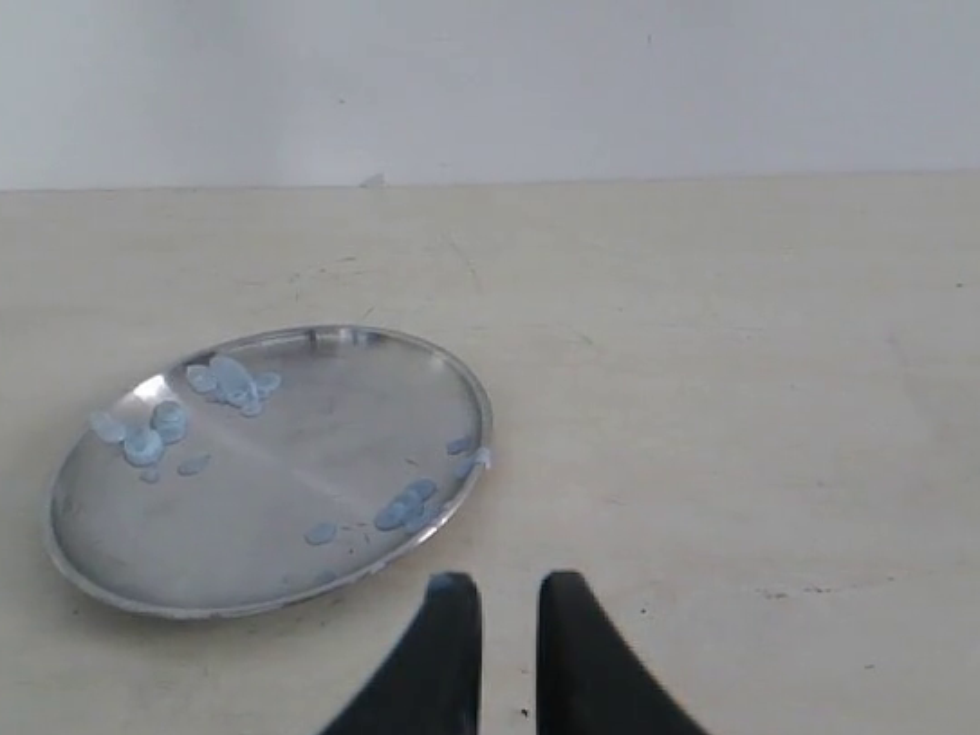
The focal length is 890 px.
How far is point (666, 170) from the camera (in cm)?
65.6
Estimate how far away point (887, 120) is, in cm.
61.3
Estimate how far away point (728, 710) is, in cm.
28.6
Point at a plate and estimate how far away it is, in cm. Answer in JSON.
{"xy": [287, 461], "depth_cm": 40.8}
